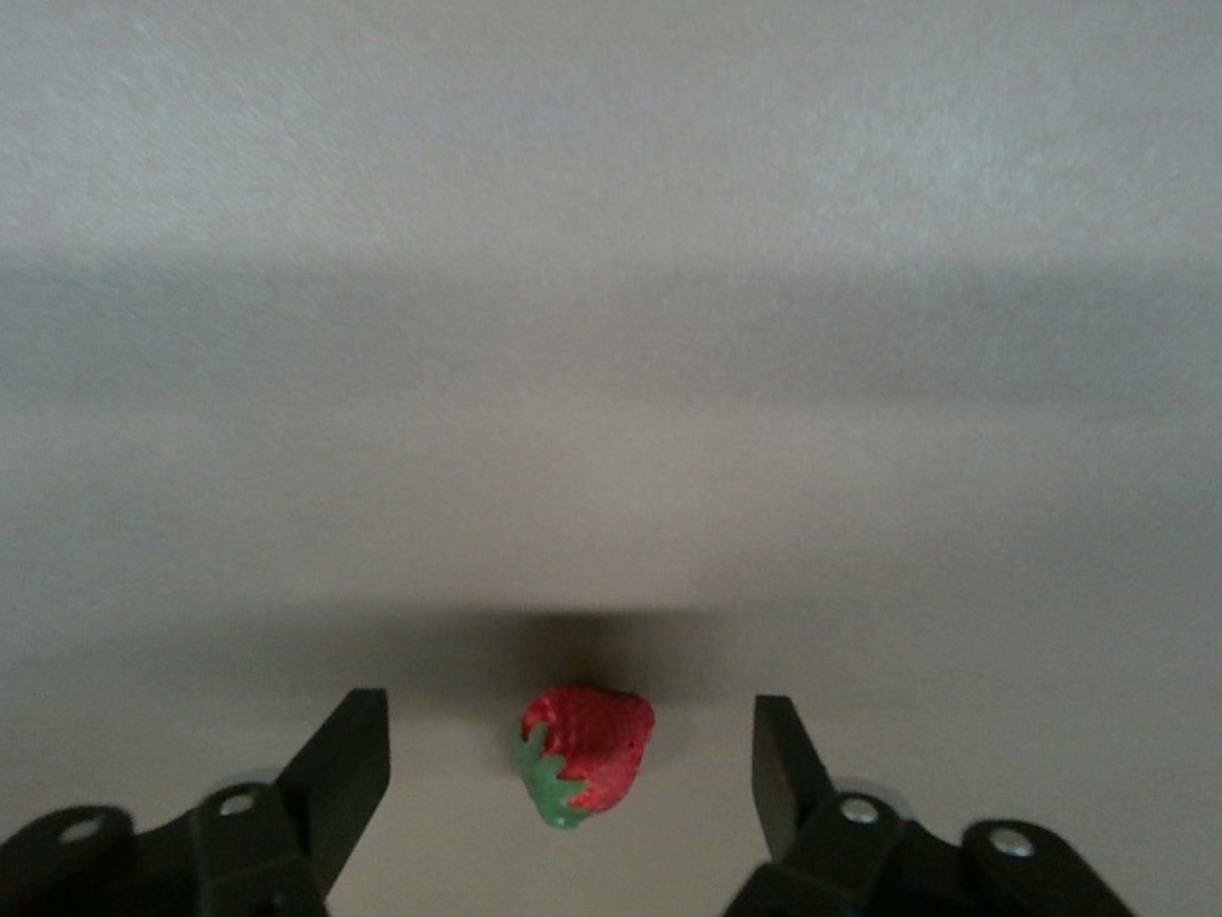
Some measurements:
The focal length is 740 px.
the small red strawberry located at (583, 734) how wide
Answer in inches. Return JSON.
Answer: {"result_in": 1.1}
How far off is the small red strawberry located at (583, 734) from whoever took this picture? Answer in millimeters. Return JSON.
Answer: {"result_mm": 172}
